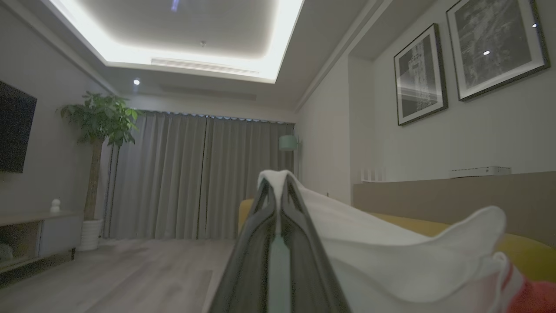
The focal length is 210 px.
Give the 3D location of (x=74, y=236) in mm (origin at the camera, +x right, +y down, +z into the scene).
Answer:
(-2033, 708, 2035)

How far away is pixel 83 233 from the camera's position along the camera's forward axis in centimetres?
230.8

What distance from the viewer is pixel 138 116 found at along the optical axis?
3330 mm

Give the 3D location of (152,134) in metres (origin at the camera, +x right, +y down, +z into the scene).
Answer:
(-1.987, -0.508, 3.348)

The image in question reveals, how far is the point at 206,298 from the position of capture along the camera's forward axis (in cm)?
148.2

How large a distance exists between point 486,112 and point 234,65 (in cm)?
275.4

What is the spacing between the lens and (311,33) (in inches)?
82.18

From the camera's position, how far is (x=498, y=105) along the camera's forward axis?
3.297ft

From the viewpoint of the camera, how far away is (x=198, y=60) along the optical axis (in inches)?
112.09

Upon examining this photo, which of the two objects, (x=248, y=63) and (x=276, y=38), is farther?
(x=248, y=63)

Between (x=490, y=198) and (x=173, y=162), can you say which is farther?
(x=173, y=162)

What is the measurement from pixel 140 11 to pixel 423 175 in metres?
2.935

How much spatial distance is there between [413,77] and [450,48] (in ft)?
0.921

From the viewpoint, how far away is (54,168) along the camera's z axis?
2.142m

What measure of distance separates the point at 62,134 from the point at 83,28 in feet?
3.837

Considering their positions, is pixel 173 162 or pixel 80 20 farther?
pixel 173 162

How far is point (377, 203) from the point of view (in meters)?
1.513
